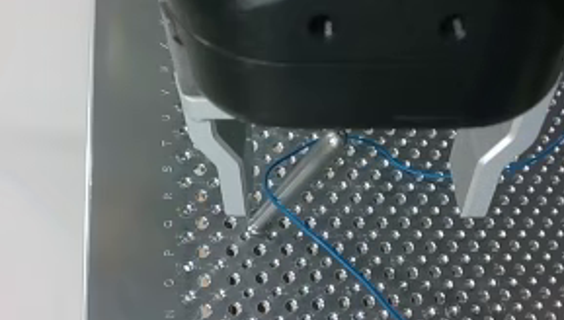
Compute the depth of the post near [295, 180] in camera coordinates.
Roughly 33.9 cm from the viewpoint.

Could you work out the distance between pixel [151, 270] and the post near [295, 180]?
12.2 cm

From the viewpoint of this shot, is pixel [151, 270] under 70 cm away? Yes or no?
Yes

